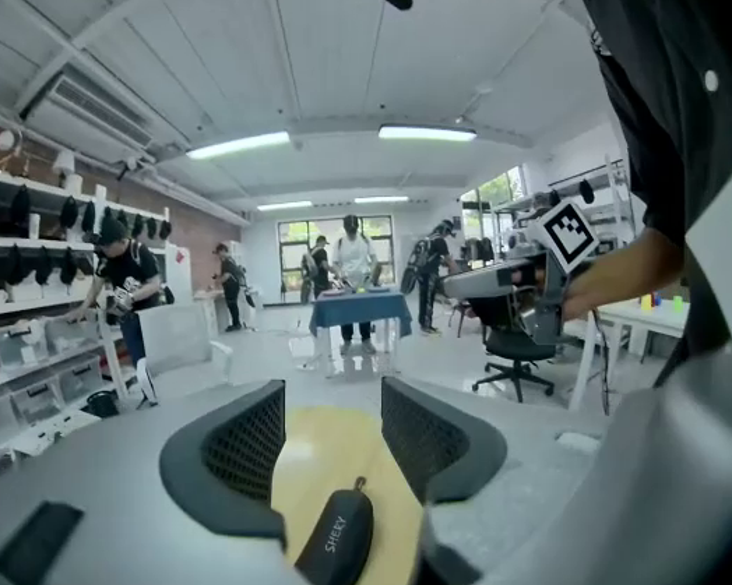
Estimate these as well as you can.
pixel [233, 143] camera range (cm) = 170.1
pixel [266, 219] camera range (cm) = 480.4
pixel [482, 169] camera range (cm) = 387.6
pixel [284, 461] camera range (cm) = 34.7
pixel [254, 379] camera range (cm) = 199.6
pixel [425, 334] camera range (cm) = 312.6
